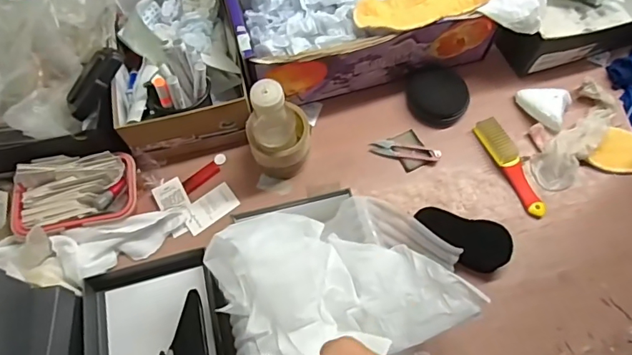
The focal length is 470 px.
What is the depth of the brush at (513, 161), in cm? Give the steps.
Edges: (481, 120), (545, 214)
True size parallel to the image plane ≈ 16.6 cm
Size in the image = √((545 - 481)² + (214 - 120)²) = 114 px
Depth = focal length × true size / size in the image = 470 × 16.6 / 114 = 68.4 cm
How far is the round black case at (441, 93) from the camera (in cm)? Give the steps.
Edges: (405, 96), (470, 96)
True size parallel to the image plane ≈ 10.3 cm
Size in the image = 470 - 405 = 65 px
Depth = focal length × true size / size in the image = 470 × 10.3 / 65 = 74.5 cm
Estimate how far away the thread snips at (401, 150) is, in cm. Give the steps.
Edges: (369, 145), (441, 157)
True size parallel to the image plane ≈ 11.1 cm
Size in the image = √((441 - 369)² + (157 - 145)²) = 73 px
Depth = focal length × true size / size in the image = 470 × 11.1 / 73 = 71.5 cm
